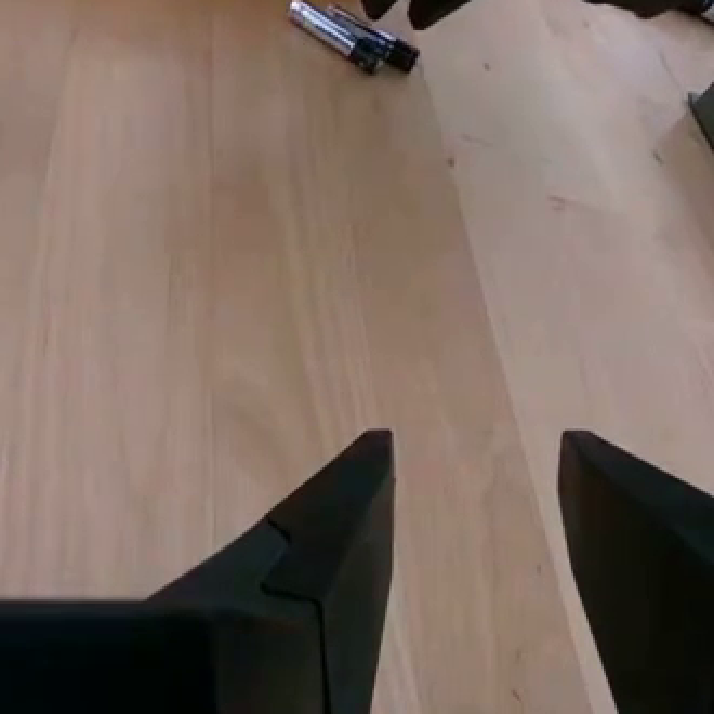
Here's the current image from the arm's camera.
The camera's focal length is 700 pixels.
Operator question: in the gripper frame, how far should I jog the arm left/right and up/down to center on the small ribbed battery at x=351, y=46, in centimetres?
left 3.5, up 6.6
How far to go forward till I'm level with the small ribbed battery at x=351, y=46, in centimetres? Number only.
21.8
